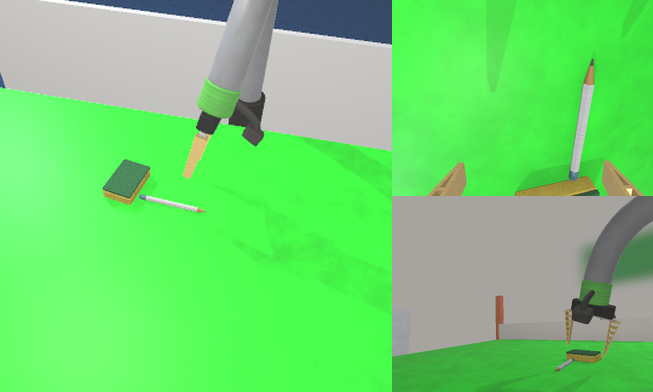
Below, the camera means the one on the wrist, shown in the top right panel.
(1) From the camera, how far is the pencil seen at 582,122?
(A) 7.1 inches (B) 2.5 inches (C) 4.2 inches (D) 12.1 inches
Solution: A
(2) From the camera, how far is the surface at 442,65?
(A) 1.6 inches (B) 5.1 inches (C) 0.9 inches (D) 2.8 inches
Solution: B
(3) From the camera, how far is the surface at 414,150?
(A) 3.0 inches (B) 12.7 inches (C) 1.5 inches (D) 6.2 inches
Solution: D
(4) From the camera, how far is the surface at 601,164?
(A) 6.0 inches (B) 9.6 inches (C) 3.8 inches
Solution: B
(5) From the camera, how far is the surface at 550,12?
(A) 5.2 inches (B) 3.6 inches (C) 7.6 inches
Solution: A
